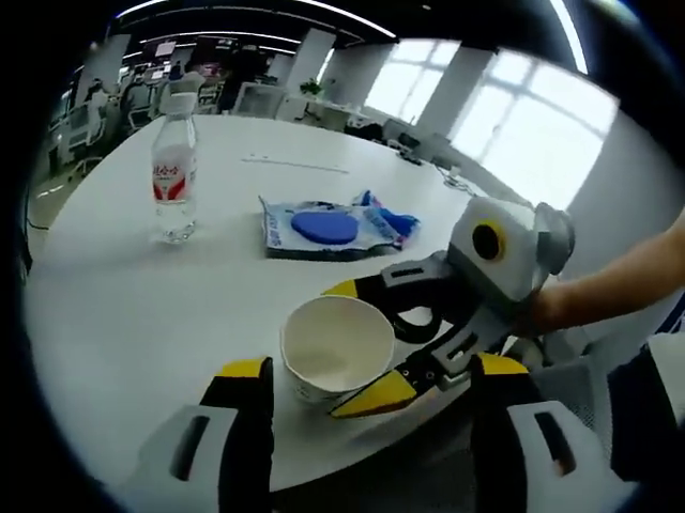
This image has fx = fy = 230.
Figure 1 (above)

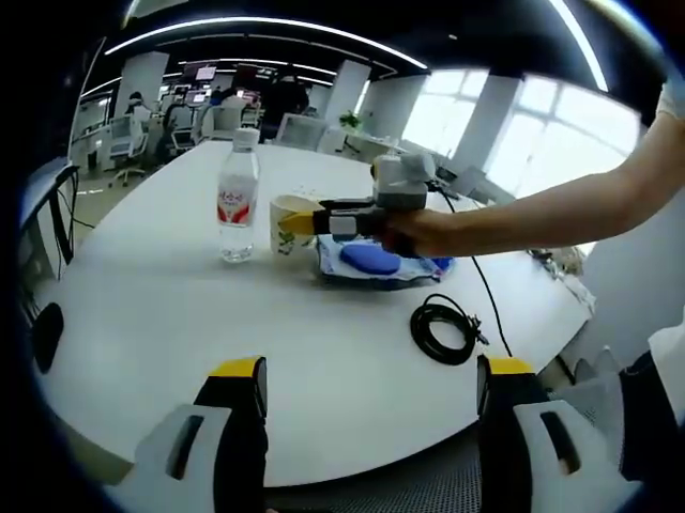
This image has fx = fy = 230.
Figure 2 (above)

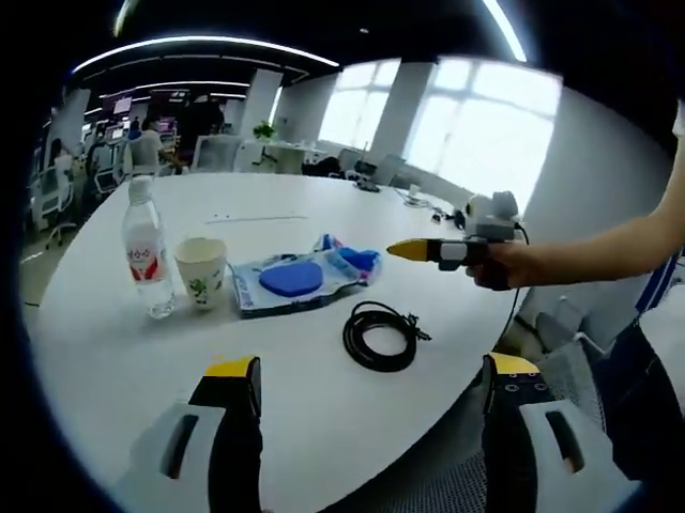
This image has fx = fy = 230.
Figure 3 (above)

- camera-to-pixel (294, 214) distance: 627 millimetres
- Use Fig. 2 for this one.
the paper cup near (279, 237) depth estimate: 287 millimetres
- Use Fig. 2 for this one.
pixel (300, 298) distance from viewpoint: 275 millimetres
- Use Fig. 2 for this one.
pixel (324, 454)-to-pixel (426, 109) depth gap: 3353 millimetres
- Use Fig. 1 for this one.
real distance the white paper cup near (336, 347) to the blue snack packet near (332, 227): 225 millimetres
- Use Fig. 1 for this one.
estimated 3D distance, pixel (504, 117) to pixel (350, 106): 2368 millimetres
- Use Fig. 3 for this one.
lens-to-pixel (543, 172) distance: 1549 millimetres
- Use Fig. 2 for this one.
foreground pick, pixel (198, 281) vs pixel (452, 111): pixel (198, 281)
